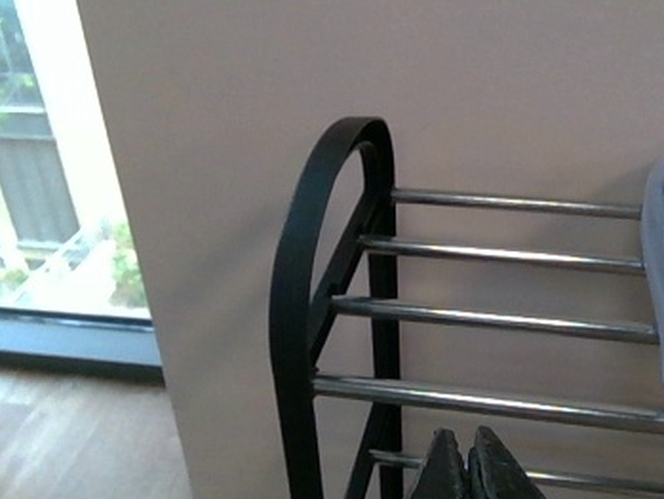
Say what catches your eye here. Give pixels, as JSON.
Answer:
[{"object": "shoe rack", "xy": [556, 412]}]

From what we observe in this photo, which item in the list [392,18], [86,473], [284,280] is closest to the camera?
[284,280]

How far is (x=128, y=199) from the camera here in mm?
540

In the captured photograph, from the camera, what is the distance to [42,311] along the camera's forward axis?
1207 millimetres

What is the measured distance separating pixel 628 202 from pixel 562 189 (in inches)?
1.63

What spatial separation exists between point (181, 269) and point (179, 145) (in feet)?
0.312

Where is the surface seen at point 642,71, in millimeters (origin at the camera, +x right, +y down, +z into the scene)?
(176, -101, 420)

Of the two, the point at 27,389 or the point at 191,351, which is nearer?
the point at 191,351

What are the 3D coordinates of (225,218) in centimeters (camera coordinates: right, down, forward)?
(-7.2, -2.1, 53.0)

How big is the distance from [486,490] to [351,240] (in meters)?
0.324

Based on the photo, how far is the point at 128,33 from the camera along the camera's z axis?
0.485 meters

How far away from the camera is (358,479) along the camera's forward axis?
464 millimetres

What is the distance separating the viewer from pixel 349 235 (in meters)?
0.406

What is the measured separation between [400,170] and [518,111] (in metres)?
0.082

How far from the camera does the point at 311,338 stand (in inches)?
12.65

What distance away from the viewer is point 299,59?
0.467 m

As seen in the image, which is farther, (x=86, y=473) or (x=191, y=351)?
(x=86, y=473)

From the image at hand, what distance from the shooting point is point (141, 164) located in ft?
1.722
